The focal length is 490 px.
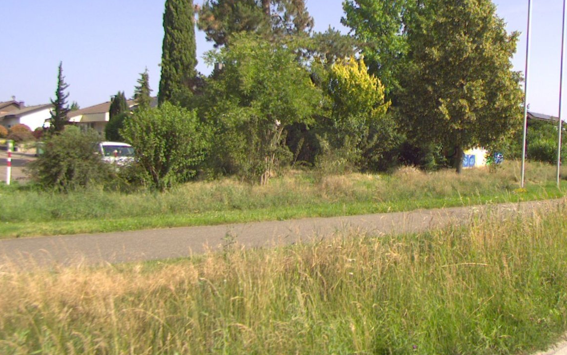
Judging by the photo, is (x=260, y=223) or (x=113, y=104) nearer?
(x=260, y=223)

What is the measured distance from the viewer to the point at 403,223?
879cm

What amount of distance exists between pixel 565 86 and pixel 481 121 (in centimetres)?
406

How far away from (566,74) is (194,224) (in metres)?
17.8

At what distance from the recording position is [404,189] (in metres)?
13.5

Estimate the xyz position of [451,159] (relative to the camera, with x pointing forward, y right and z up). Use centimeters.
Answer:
(3178, 1117, 117)

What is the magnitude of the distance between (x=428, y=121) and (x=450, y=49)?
3024 mm

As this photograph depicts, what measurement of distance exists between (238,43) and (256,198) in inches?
200

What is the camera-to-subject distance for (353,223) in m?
8.66

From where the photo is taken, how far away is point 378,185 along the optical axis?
13.6 meters

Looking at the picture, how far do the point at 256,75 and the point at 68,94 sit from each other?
2770 cm

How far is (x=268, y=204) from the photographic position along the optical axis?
10.6 meters

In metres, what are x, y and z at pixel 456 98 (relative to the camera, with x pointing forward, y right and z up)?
(18.67, 6.81, 2.99)

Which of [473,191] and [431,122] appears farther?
[431,122]

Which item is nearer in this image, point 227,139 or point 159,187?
point 159,187

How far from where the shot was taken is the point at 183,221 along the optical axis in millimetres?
8431

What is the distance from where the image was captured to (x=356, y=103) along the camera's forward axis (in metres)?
24.3

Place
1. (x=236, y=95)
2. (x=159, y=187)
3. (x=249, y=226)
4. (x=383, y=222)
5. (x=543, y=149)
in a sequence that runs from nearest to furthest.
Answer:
(x=249, y=226) < (x=383, y=222) < (x=159, y=187) < (x=236, y=95) < (x=543, y=149)

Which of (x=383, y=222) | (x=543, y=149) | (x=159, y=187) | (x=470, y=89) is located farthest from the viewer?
(x=543, y=149)

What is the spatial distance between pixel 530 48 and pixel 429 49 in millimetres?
4762

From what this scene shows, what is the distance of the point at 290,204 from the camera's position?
10.9 m

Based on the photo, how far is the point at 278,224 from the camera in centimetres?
846

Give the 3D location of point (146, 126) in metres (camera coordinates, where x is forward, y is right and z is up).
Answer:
(12.01, -3.29, 1.18)
